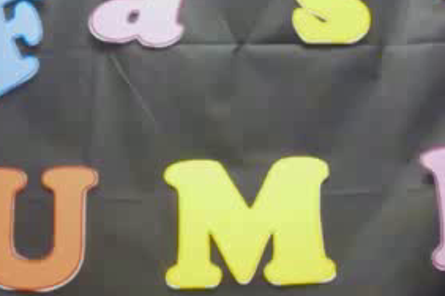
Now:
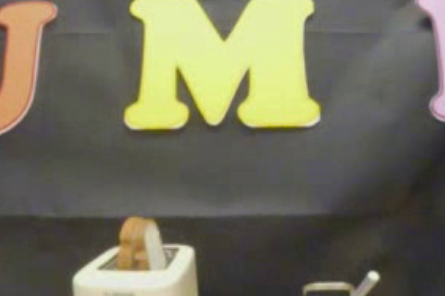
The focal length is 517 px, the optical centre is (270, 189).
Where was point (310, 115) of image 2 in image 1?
[327, 272]
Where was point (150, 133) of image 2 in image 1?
[189, 291]
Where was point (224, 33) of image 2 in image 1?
[250, 201]
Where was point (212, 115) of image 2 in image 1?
[242, 275]
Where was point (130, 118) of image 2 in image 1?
[170, 279]
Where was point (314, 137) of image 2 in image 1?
[331, 289]
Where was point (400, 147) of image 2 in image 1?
[406, 293]
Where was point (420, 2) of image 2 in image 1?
[424, 160]
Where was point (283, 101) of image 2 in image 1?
[303, 261]
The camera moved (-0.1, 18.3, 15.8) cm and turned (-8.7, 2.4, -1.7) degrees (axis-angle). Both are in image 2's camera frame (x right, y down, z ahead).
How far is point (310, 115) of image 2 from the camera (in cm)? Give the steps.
Match in image 1: (327, 272)
Lens distortion: too large to triangulate
Estimated depth ≈ 90.2 cm
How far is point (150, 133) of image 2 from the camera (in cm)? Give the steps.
Match in image 1: (189, 291)
Lens distortion: too large to triangulate
Estimated depth ≈ 89.0 cm
